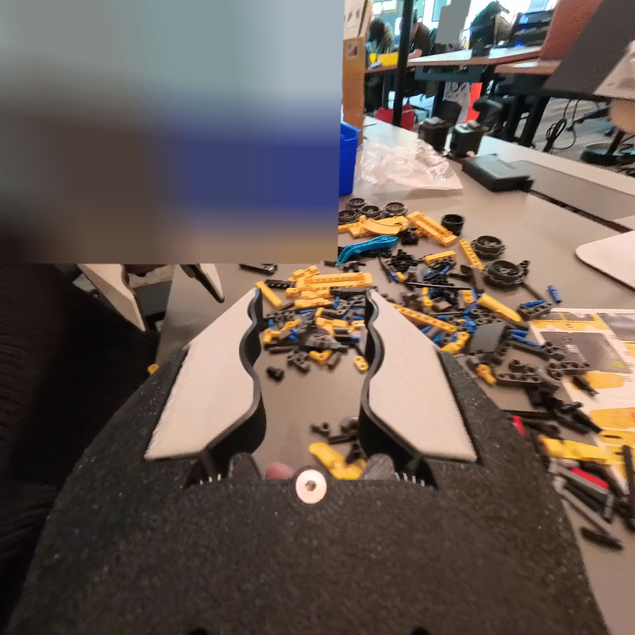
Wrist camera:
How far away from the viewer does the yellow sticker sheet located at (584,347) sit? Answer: About 231 mm.
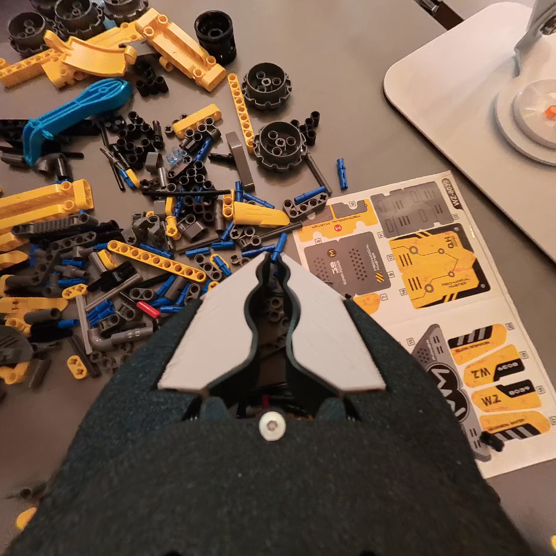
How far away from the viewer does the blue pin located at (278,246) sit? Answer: About 159 mm.
